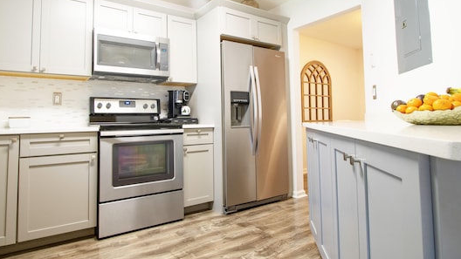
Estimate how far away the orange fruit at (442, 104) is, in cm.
96.0
